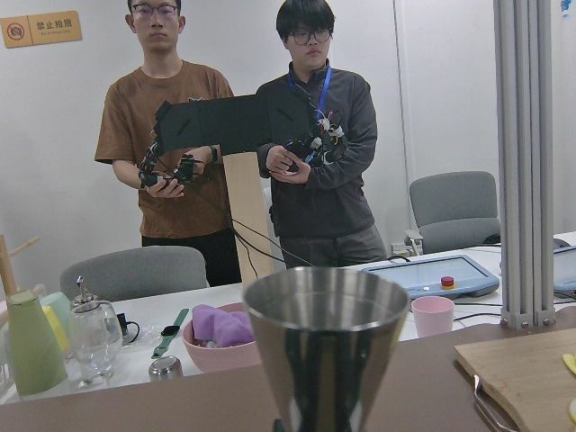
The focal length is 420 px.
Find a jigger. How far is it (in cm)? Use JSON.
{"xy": [310, 355], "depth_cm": 14.7}
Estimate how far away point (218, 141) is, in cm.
113.2
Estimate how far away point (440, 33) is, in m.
2.444
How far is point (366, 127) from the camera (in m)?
1.490
